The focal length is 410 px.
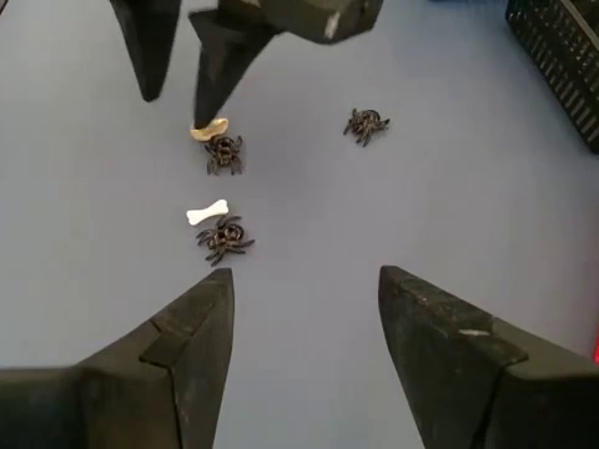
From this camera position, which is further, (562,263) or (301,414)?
(562,263)

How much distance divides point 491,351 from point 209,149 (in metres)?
0.228

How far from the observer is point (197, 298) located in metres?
0.083

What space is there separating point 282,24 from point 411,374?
134 mm

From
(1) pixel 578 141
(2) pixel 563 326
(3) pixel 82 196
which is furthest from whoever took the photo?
(1) pixel 578 141

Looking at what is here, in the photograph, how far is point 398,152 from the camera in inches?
10.54

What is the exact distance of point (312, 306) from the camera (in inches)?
8.84

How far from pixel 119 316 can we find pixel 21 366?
0.055m

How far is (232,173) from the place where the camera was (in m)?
0.258

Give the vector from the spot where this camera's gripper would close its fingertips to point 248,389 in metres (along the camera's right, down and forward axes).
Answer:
(-0.028, 0.066, 0.096)

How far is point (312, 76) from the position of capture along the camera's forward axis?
0.294 metres

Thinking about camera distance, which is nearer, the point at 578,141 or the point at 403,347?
the point at 403,347

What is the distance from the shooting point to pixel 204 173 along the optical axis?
257 mm

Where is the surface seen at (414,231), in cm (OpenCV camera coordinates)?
(6.7, 0.4, 24.5)

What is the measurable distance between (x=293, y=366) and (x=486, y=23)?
29.0 centimetres

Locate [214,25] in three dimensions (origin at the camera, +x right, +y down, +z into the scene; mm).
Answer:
(-38, -88, 175)

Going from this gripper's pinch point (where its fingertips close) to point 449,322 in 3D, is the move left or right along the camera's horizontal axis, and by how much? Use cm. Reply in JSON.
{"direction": "right", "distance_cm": 2.6}

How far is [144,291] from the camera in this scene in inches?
8.84

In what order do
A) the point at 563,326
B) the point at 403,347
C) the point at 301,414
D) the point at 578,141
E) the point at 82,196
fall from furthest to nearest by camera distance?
the point at 578,141 → the point at 82,196 → the point at 563,326 → the point at 301,414 → the point at 403,347

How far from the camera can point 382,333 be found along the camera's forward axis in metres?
0.220

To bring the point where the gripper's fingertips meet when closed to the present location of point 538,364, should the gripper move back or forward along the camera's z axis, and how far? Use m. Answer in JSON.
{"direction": "back", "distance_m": 0.048}

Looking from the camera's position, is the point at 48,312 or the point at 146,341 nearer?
the point at 146,341

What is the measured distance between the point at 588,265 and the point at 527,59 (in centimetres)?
15.6

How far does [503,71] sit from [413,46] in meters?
0.065

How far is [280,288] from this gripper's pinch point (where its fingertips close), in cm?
12.0

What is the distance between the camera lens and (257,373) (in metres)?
0.209

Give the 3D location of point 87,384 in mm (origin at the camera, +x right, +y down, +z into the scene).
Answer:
(-19, 14, 35)
